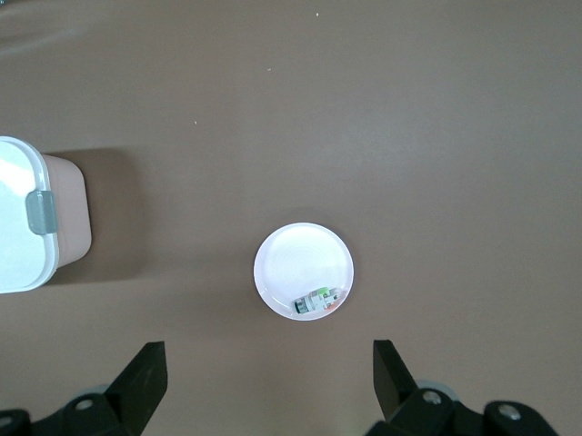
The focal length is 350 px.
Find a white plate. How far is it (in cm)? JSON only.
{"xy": [304, 258], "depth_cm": 66.0}
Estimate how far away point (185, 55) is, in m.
0.644
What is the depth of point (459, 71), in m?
0.620
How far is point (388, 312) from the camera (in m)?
0.665
